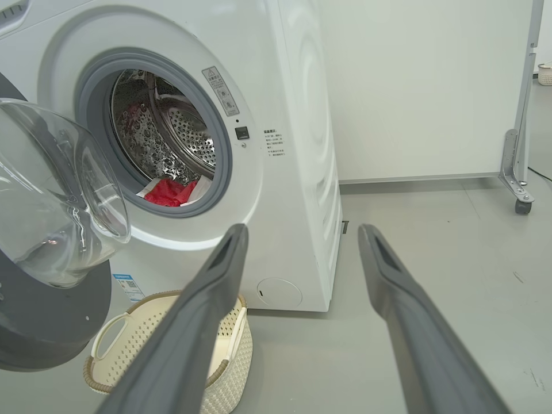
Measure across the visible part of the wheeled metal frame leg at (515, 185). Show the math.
Actual span ≈ 24.2 cm
Edges: (504, 139), (522, 213)
Apparent span = √((522 - 504)² + (213 - 139)²) = 76 px
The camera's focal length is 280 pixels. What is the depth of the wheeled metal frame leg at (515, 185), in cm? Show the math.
Depth = focal length × actual span / apparent span = 280 × 24.2 / 76 = 89.2 cm
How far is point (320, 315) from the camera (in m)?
0.654
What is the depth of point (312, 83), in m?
0.555
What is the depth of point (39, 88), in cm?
47.7
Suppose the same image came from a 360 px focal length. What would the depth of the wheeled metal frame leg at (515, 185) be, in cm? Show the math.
Depth = focal length × actual span / apparent span = 360 × 24.2 / 76 = 114.6 cm
